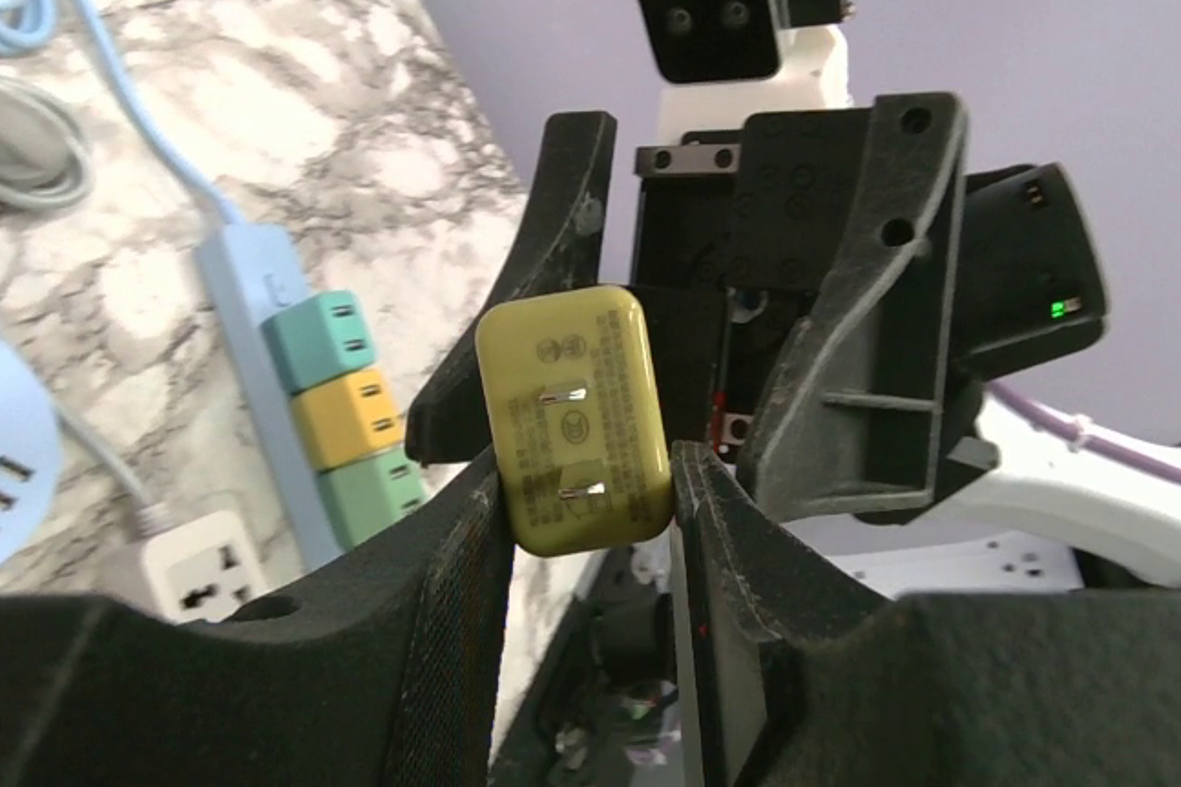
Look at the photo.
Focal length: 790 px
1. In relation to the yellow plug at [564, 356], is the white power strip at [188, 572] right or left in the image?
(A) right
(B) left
(B) left
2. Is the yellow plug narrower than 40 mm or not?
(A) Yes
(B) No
(A) Yes
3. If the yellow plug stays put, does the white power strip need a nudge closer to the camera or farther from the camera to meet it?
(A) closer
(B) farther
(A) closer
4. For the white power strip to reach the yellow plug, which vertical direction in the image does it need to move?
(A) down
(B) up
(B) up
